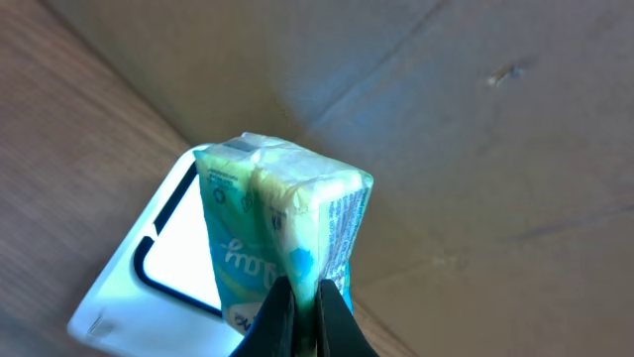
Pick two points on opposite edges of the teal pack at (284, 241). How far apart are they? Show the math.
Physical size ≈ 4.6 cm
Opposite edges: (208, 228), (351, 253)
Size in the image = √((351 − 208)² + (253 − 228)²) = 145 px
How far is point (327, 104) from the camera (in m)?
0.217
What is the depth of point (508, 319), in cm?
24.5
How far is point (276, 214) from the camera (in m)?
0.082
